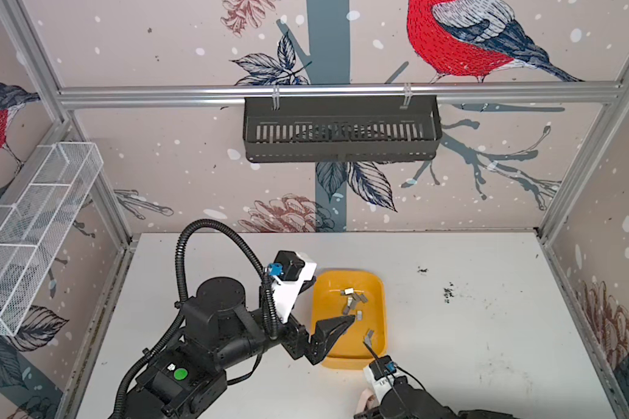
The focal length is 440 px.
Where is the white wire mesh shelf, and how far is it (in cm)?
(61, 172), 92.9 cm
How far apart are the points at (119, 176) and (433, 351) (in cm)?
87.9
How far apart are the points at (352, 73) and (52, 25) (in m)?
0.60
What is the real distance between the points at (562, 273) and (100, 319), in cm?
122.3
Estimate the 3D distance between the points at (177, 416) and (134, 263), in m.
0.79
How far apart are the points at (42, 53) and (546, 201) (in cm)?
123.8
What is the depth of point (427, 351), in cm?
100.4
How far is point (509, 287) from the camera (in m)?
1.11
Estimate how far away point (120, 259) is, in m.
1.26
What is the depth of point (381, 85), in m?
0.95
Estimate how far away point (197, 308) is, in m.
0.50
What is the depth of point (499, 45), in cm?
89.6
